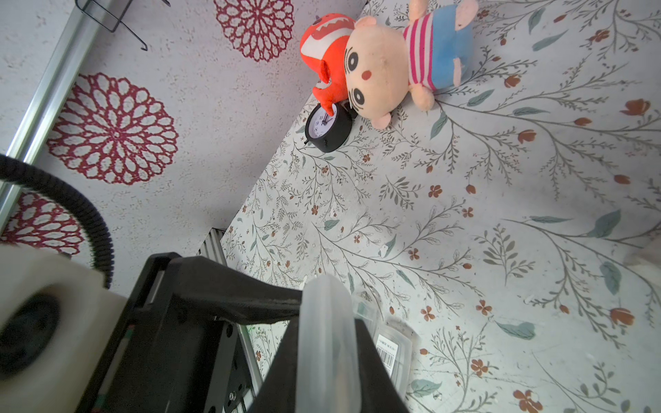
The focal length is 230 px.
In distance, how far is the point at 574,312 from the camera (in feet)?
0.626

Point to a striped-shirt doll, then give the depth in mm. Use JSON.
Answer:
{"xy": [389, 67], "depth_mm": 307}

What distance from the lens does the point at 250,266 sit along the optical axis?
0.504 metres

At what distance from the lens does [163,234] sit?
2.021ft

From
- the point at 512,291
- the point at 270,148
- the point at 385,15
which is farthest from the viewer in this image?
the point at 270,148

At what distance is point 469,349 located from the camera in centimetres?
22.6

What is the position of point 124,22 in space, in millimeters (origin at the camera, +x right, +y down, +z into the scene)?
(-356, -293, 404)

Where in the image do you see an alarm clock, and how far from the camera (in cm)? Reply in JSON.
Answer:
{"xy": [327, 127], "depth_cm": 41.8}

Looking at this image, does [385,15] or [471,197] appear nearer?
[471,197]

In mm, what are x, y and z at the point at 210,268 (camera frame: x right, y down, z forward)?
(-62, 33, 123)

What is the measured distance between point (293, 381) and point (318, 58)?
0.481m

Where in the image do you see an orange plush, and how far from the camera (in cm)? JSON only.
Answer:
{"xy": [327, 43], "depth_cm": 42.0}

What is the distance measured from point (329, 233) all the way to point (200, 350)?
0.283 meters

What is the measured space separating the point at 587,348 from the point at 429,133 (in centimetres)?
25.3

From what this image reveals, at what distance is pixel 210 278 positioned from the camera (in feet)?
0.395

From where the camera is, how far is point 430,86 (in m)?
0.315

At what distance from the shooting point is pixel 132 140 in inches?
19.29

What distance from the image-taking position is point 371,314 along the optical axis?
285mm

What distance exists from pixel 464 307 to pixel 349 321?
21.3 cm

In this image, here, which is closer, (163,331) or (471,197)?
(163,331)
